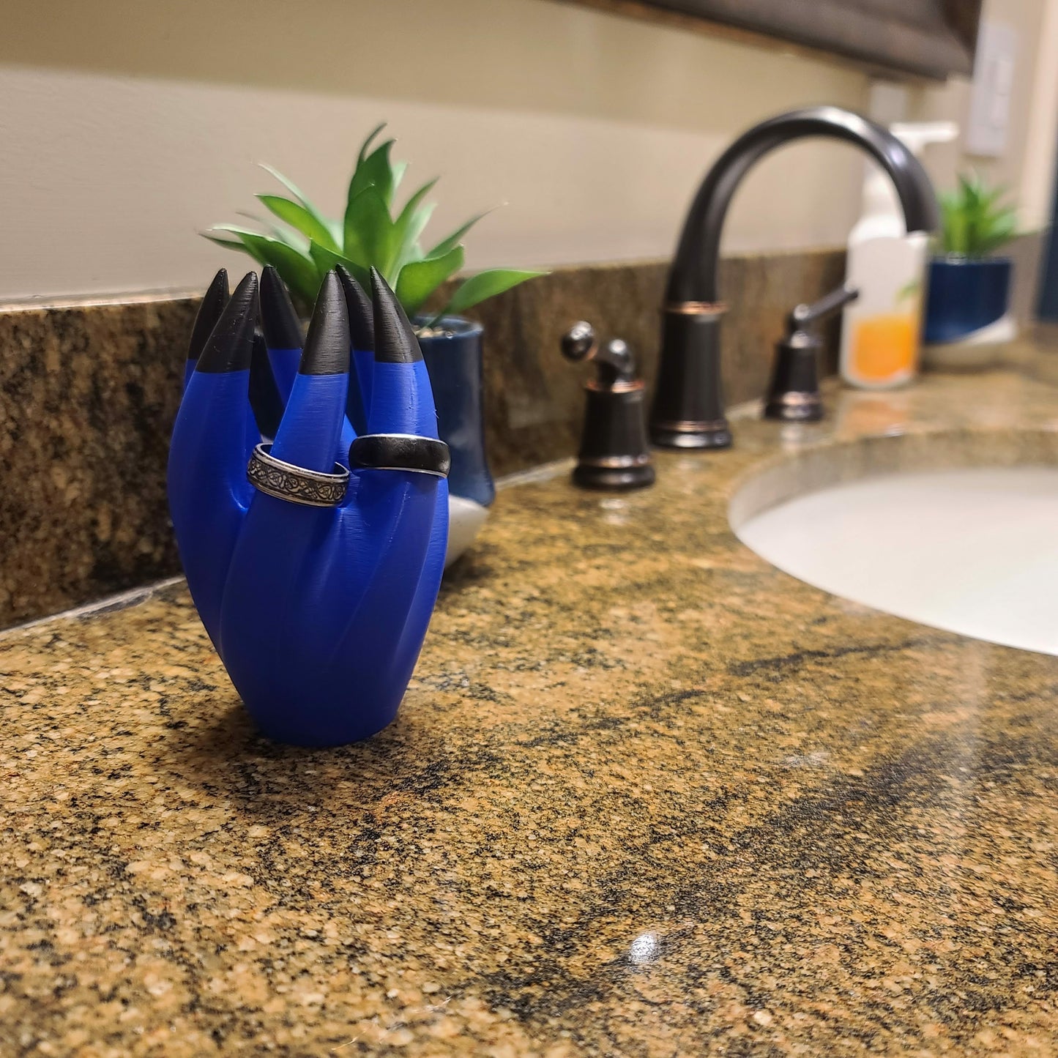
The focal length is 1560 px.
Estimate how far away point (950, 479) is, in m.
0.76
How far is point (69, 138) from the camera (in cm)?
47.4
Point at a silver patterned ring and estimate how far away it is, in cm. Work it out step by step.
Location: (295, 480)
Endpoints: (247, 466), (344, 493)
Span in the image = sqrt((344 - 247)^2 + (493 - 466)^2) = 101 px
Actual span ≈ 2.4 cm
Distance = focal length * actual span / span in the image = 1560 * 2.4 / 101 = 37.1 cm
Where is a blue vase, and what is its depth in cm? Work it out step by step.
Location: (461, 425)
Endpoints: (451, 316), (468, 545)
Span in the image = sqrt((468 - 451)^2 + (545 - 316)^2) = 230 px
Actual span ≈ 7.5 cm
Distance = focal length * actual span / span in the image = 1560 * 7.5 / 230 = 50.9 cm
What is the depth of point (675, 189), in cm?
76.2
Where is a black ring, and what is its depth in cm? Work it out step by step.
Location: (401, 453)
Endpoints: (349, 449), (451, 458)
Span in the image = sqrt((451 - 349)^2 + (458 - 449)^2) = 102 px
Actual span ≈ 2.4 cm
Distance = focal length * actual span / span in the image = 1560 * 2.4 / 102 = 36.7 cm
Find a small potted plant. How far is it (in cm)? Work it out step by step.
Location: (415, 290)
Endpoints: (269, 166), (494, 496)
Span in the image = sqrt((494 - 269)^2 + (496 - 166)^2) = 399 px
Actual span ≈ 12.2 cm
Distance = focal length * actual span / span in the image = 1560 * 12.2 / 399 = 47.7 cm
